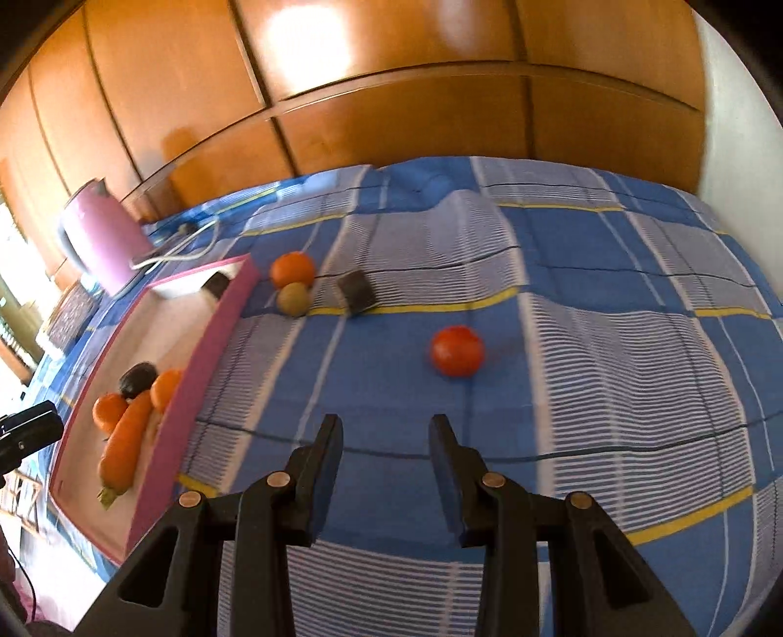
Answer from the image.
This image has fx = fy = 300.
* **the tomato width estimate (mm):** 31
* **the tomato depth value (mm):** 158
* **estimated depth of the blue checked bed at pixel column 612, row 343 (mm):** 151
